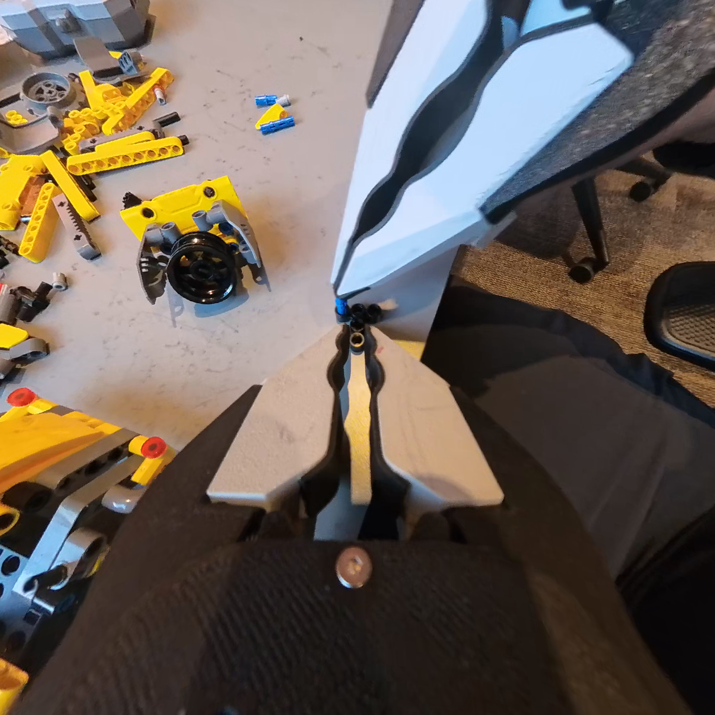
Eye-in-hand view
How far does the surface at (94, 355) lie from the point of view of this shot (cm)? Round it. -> About 16cm.
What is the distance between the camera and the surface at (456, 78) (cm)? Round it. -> About 9cm.
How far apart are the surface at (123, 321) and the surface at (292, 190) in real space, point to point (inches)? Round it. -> About 5in.
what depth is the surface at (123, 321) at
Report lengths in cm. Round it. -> About 17cm.
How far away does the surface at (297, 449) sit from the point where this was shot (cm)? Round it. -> About 7cm.
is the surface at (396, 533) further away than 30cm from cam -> No.
